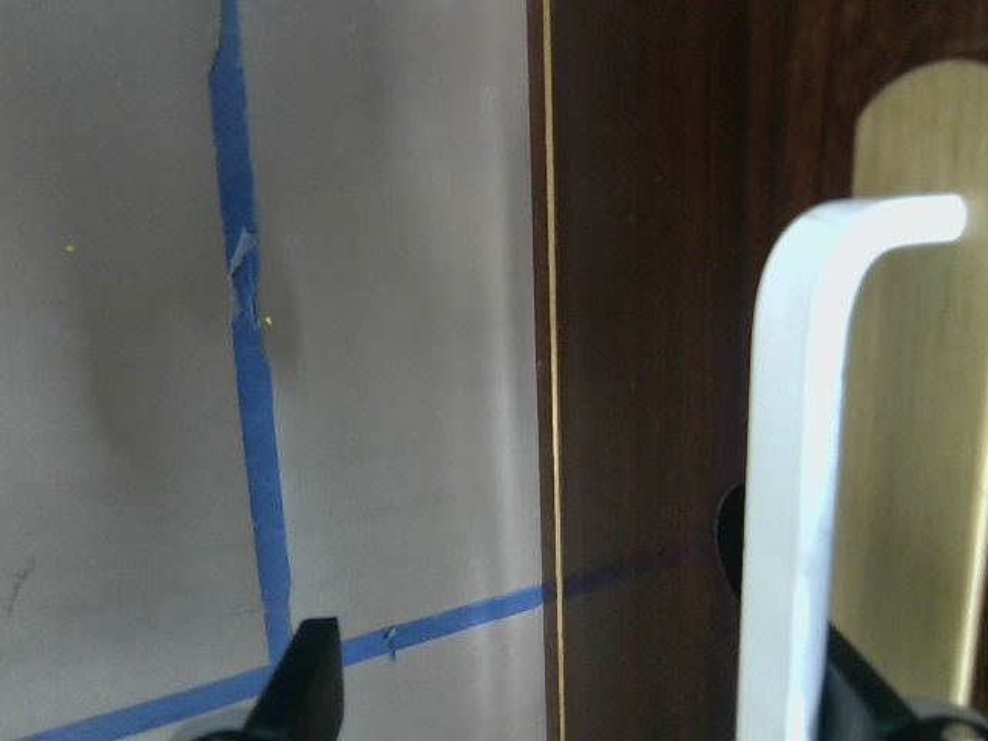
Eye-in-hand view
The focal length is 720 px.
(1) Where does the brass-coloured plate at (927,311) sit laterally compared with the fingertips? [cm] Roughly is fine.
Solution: right: 7 centimeters
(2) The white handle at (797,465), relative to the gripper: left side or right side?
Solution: right
